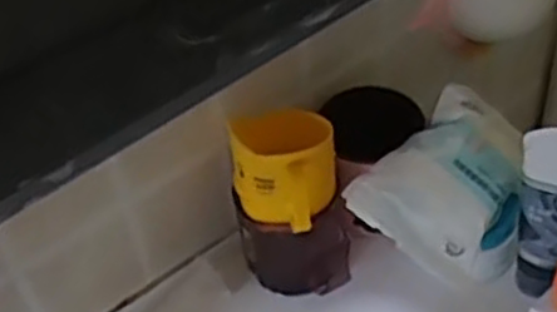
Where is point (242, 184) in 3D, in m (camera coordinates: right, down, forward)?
(-0.026, 0.021, 0.643)

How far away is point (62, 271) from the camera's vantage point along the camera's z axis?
650mm

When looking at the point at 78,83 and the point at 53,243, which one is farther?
the point at 53,243

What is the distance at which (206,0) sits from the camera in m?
0.541

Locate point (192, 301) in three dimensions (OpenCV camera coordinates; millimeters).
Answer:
(-69, 116, 698)

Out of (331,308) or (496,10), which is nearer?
(331,308)

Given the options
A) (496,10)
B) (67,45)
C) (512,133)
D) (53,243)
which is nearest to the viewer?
(67,45)

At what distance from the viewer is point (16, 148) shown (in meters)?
0.510

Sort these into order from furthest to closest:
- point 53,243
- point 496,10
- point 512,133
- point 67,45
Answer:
point 496,10, point 512,133, point 53,243, point 67,45

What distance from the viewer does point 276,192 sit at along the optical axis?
625 mm

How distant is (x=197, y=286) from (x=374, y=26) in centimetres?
26.6

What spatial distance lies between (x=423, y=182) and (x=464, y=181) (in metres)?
0.032

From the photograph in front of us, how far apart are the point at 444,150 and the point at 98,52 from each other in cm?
27.0

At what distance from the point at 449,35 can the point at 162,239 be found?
0.323m

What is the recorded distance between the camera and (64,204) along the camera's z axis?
0.616 meters

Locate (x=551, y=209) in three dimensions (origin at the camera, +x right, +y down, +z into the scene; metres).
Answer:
(0.199, 0.039, 0.624)

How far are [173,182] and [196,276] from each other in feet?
0.258

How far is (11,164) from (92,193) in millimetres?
122

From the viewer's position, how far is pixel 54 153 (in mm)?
519

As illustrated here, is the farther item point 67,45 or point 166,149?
point 166,149

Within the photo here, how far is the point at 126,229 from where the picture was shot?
2.186ft

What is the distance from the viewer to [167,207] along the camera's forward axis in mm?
691

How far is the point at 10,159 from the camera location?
0.509m
